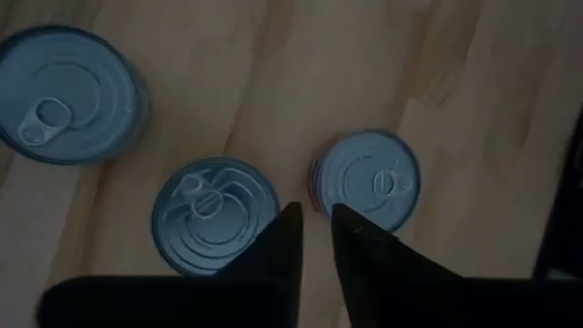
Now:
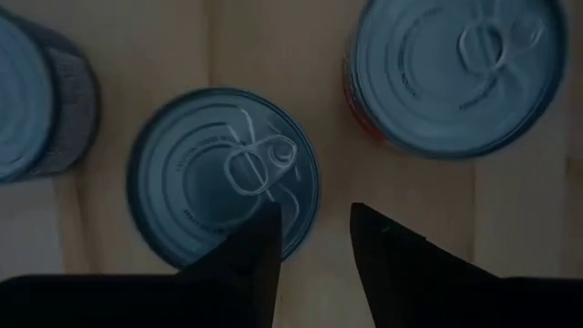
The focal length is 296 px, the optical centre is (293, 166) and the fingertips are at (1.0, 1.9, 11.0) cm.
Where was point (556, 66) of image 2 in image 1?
[412, 204]
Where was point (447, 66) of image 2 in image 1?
[365, 188]
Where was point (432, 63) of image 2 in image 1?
[358, 183]
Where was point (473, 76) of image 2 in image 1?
[376, 197]
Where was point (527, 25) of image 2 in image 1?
[406, 180]
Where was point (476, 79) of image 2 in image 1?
[377, 199]
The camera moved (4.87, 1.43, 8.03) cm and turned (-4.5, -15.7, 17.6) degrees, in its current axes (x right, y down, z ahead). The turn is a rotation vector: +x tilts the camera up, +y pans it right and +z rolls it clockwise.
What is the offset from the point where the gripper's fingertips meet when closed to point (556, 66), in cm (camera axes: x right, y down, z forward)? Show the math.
In image 1: (412, 204)
Lens distortion: small
Corrected for the turn = (412, 204) rotated by (4.5, 15.7, -17.6) degrees = (523, 127)
Disparity in y = 127 − 66 = 61 px
Pixels from centre = 127 − 166 = -39 px
Depth = (focal length × move down − pixels from centre × move ahead) / disparity = (296 × 1.43 − (-39) × 8.03) / 61 = (423.28 − (-313.17)) / 61 = 736.45 / 61 = 12.1 cm
Right of the camera ≈ 10.9 cm
Down from the camera ≈ -4.2 cm
Offset = (right, down, depth) − fingertips = (10.9, -4.2, 12.1) − (1.0, 1.9, 11.0) = (9.9, -6.1, 1.1) cm
Between the fingers? no
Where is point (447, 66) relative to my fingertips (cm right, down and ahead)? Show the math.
In image 1: (365, 188)
Lens distortion: small
Corrected for the turn = (365, 188) rotated by (4.5, 15.7, -17.6) degrees = (458, 127)
Disparity in y = 127 − 66 = 61 px
Pixels from centre = 127 − 166 = -39 px
Depth = (focal length × move down − pixels from centre × move ahead) / disparity = (296 × 1.43 − (-39) × 8.03) / 61 = (423.28 − (-313.17)) / 61 = 736.45 / 61 = 12.1 cm
Right of the camera = (x − centre x) × depth / focal length = (447 − 293) × 12.1 / 296 = 6.3 cm
Down from the camera = (y − centre y) × depth / focal length = (66 − 166) × 12.1 / 296 = -4.1 cm
Offset = (right, down, depth) − fingertips = (6.3, -4.1, 12.1) − (1.0, 1.9, 11.0) = (5.3, -6.0, 1.1) cm
Between the fingers? no
